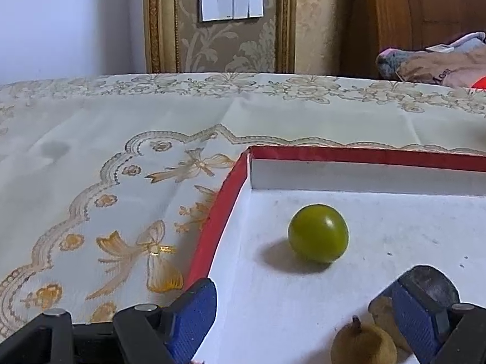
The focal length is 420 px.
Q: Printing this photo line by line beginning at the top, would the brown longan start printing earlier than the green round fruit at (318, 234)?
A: no
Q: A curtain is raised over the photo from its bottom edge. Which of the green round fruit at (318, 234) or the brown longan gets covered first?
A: the brown longan
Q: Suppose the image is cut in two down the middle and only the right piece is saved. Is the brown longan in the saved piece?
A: yes
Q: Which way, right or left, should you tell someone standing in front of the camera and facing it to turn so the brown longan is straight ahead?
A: left
